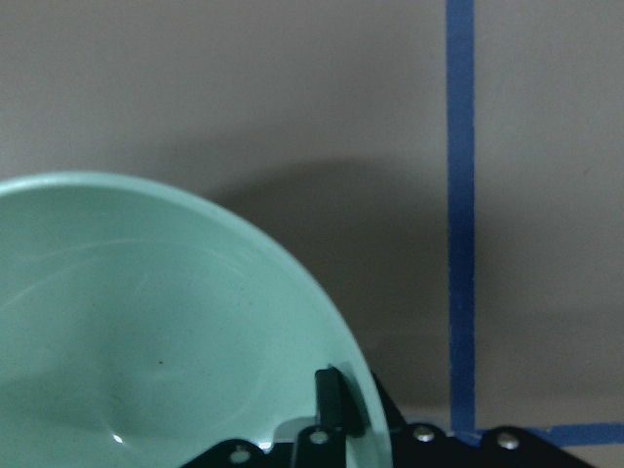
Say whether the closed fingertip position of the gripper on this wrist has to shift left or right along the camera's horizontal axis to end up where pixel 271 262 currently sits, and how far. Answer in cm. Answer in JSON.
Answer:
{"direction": "left", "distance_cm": 2.8}

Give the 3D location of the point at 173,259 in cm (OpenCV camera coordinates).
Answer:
(-5.0, 0.8, 16.0)

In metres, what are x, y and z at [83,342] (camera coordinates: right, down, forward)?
(-0.084, 0.039, 0.165)

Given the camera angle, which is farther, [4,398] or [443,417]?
[443,417]

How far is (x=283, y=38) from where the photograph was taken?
0.536ft

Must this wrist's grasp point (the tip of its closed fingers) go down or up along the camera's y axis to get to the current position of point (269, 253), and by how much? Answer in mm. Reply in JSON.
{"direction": "up", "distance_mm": 51}

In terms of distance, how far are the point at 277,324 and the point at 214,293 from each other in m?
0.025

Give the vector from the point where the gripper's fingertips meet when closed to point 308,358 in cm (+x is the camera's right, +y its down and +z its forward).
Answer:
(-1.5, -1.4, 0.1)

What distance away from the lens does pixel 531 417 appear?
0.600 ft

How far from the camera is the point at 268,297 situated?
0.163 m

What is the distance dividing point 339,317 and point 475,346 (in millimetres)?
55

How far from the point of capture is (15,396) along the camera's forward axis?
6.24 inches

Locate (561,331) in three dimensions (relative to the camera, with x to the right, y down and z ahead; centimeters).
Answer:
(9.7, 3.8, 17.8)

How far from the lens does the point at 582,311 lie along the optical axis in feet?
0.580

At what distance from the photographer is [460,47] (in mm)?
165

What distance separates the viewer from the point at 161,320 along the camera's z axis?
165 mm

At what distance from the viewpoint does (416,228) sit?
174 millimetres

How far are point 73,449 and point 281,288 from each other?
97 mm

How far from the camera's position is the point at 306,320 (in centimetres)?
16.3

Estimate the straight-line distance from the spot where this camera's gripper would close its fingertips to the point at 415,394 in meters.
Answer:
0.038

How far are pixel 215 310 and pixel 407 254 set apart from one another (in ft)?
0.247

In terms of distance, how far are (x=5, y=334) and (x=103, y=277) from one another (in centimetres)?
3.8

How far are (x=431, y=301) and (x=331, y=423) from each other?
75 mm
